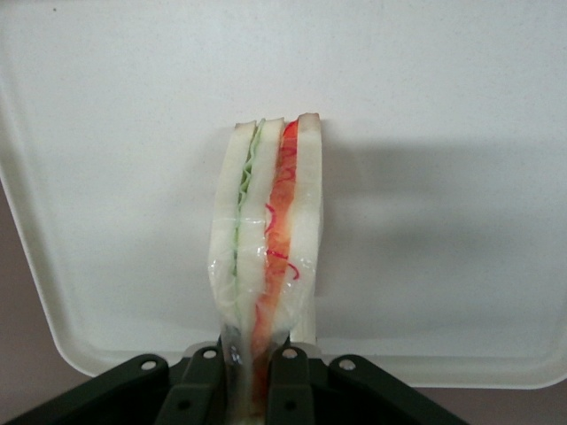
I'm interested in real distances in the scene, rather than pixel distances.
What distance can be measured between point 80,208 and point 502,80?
0.270 meters

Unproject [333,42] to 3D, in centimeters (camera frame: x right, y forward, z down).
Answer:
(2.6, 18.6, -9.5)

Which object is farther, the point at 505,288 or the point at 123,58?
the point at 505,288

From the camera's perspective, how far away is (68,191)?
227mm

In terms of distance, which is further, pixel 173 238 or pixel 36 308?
pixel 36 308

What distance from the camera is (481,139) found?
197 millimetres

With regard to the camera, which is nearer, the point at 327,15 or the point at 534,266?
the point at 327,15

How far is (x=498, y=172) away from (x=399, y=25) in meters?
0.103

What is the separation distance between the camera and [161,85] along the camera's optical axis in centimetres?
20.0

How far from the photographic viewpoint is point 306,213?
0.151 m

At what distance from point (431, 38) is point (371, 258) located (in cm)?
13.2

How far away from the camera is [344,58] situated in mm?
188

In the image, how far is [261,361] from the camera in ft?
0.421

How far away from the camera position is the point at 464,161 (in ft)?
0.664

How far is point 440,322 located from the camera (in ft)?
0.792

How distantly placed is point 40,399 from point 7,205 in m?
0.180

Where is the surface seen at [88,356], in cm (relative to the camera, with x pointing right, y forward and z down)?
(-15.7, 27.0, 11.0)
